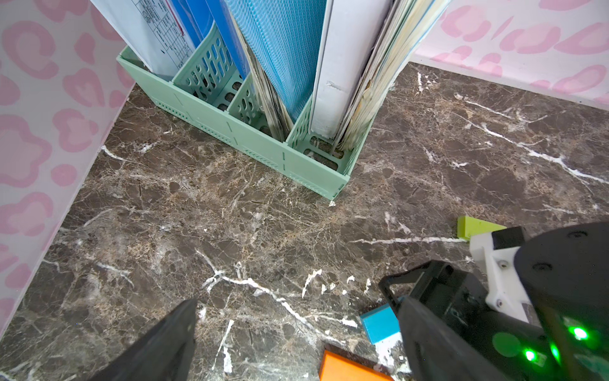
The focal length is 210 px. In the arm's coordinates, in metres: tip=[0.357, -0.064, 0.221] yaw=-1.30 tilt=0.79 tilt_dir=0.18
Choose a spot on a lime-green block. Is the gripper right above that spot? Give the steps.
Lime-green block: pixel (477, 226)
Spot straight below the gripper: (283, 280)
Error right in the picture ≈ 0.277 m
Error up in the picture ≈ 0.066 m
Picture right, in the arm's axes = (cos(yaw), sin(yaw)) = (cos(-1.30), sin(-1.30)) = (0.267, -0.964)
Picture up, in the arm's axes = (-sin(yaw), cos(yaw)) = (0.964, 0.267)
Move = error right × picture right + error up × picture up = 0.277 × (0.267, -0.964) + 0.066 × (0.964, 0.267) = (0.138, -0.249) m
New position = tip + move = (0.357, -0.064) + (0.138, -0.249) = (0.495, -0.313) m
Distance to move = √(0.138² + (-0.249)²) = 0.285 m
Lined up (within 0.02 m)? 0.285 ≥ 0.02, so no
